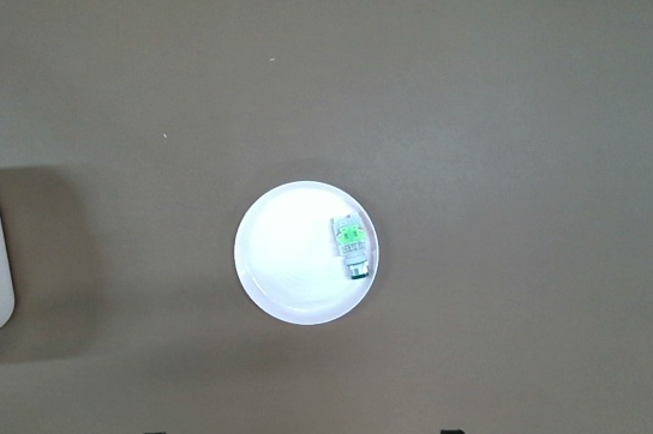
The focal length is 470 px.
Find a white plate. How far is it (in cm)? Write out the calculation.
Pixel: (289, 264)
Opposite edges: (234, 252), (377, 252)
Span in the image = 377 − 234 = 143 px
Real span ≈ 18.3 cm
Depth = focal length × real span / span in the image = 470 × 18.3 / 143 = 60.1 cm
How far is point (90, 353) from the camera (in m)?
0.627
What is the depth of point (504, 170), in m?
0.596
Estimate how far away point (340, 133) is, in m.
0.591
